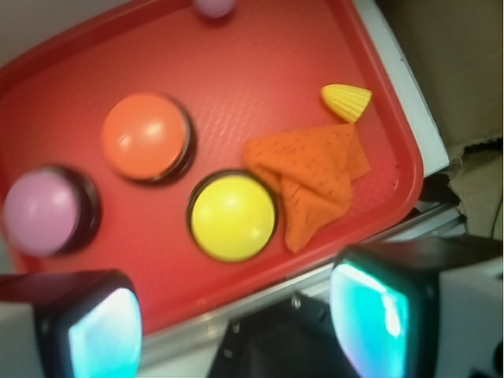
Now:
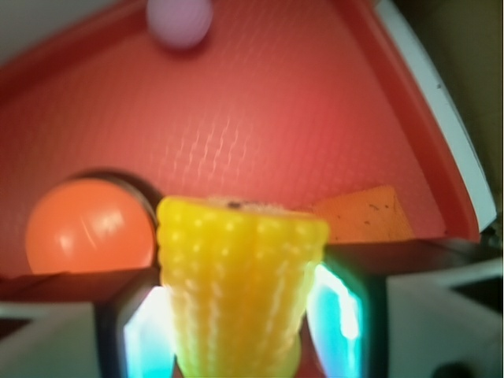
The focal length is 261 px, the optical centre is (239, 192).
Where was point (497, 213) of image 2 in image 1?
[449, 161]
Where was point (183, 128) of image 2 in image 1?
[209, 73]
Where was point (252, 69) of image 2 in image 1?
[260, 37]
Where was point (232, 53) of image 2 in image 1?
[247, 26]
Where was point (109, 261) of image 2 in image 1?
[154, 144]
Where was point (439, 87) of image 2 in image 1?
[401, 60]
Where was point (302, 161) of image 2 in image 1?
[288, 102]
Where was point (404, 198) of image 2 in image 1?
[363, 136]
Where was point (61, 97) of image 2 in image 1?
[130, 46]
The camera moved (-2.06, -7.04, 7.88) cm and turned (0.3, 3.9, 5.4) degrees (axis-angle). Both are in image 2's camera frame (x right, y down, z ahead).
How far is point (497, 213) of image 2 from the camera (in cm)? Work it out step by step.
Match in image 1: (449, 161)
Lens distortion: too large to triangulate
Depth by eye: about 20.1 cm
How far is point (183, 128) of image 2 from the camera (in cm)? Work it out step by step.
Match in image 1: (209, 73)
Lens distortion: small
Corrected for the turn = (209, 73) rotated by (-0.3, -3.9, -5.4) degrees = (180, 77)
Parallax in y = 77 - 128 = -51 px
Pixels from centre = 77 - 192 = -115 px
Depth = (focal length * move down - pixels from centre * move ahead) / parallax = (261 * (-7.04) - (-115) * 7.88) / (-51) = (-1837.44 - (-906.2)) / (-51) = -931.24 / (-51) = 18.3 cm
